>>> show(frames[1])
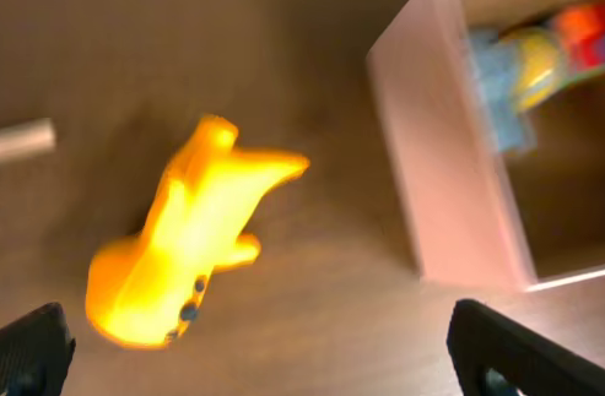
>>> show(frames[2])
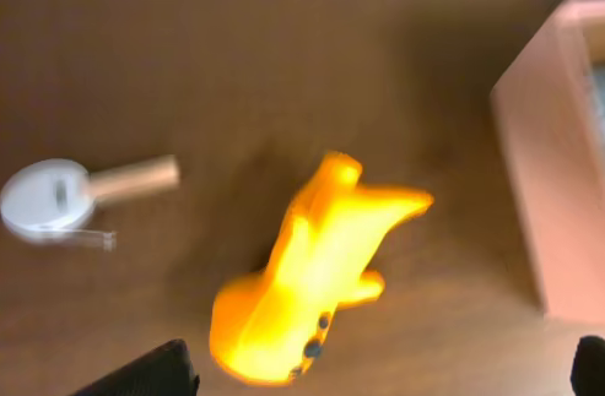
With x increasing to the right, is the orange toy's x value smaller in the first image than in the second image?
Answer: yes
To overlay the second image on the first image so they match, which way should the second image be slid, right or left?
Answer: left
